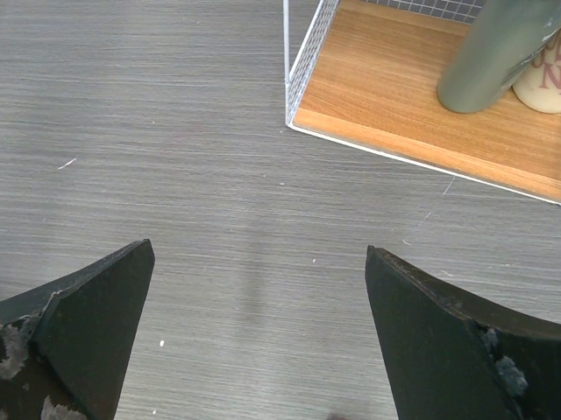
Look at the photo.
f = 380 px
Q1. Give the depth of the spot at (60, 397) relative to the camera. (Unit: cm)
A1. 8.3 cm

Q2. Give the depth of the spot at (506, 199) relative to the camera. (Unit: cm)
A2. 40.2 cm

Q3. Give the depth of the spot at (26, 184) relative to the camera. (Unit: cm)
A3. 43.2 cm

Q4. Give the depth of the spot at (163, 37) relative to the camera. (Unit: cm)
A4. 48.9 cm

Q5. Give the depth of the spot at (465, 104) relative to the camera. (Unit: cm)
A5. 40.4 cm

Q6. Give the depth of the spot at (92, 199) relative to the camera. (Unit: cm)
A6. 42.2 cm

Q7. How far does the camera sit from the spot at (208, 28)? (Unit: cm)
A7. 49.0 cm

